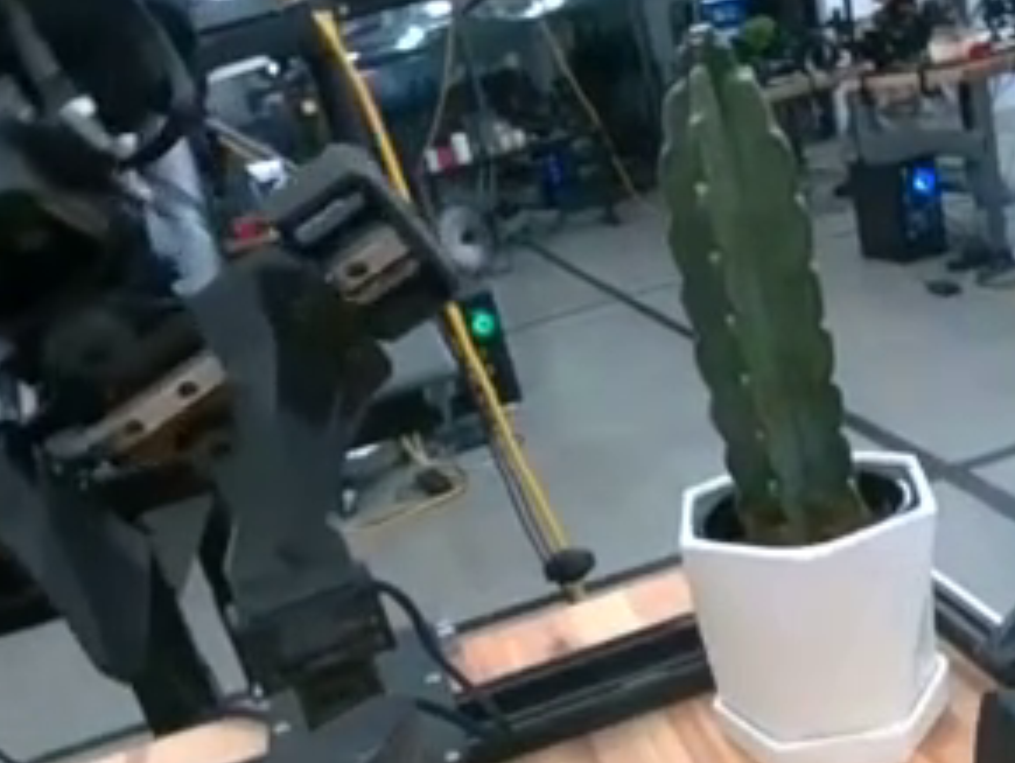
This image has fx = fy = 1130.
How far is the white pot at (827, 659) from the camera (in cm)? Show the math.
Physical size ≈ 11.7 cm
Opposite edges: (706, 639), (931, 601)
Apparent size = √((931 − 706)² + (639 − 601)²) = 228 px
Distance = focal length × physical size / apparent size = 1130 × 11.7 / 228 = 58.0 cm
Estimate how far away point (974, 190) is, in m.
4.968
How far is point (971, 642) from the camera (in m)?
0.664
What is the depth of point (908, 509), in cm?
57.6
